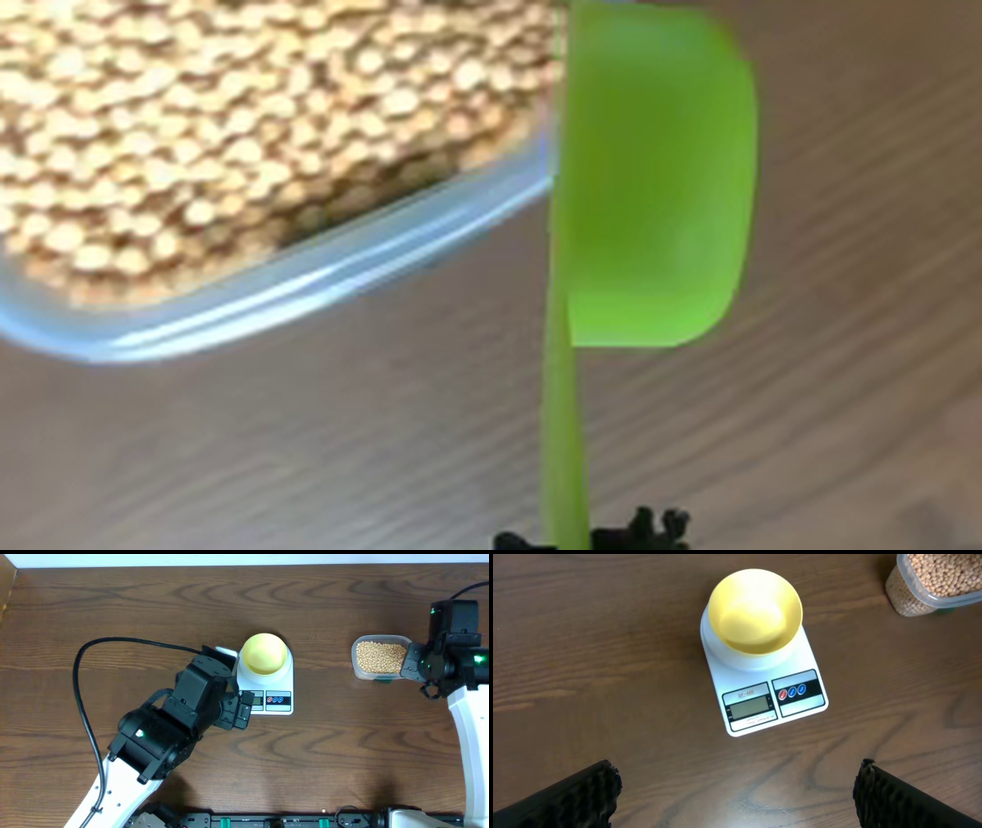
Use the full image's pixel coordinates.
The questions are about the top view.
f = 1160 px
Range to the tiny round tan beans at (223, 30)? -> 26.9 centimeters
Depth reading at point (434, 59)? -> 26.8 centimeters
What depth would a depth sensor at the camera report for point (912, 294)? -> 32.6 centimeters
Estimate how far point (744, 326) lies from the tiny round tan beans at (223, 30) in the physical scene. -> 16.0 centimeters
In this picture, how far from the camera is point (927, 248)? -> 32.6 centimeters
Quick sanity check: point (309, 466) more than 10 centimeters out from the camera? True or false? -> true
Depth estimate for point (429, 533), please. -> 32.1 centimeters
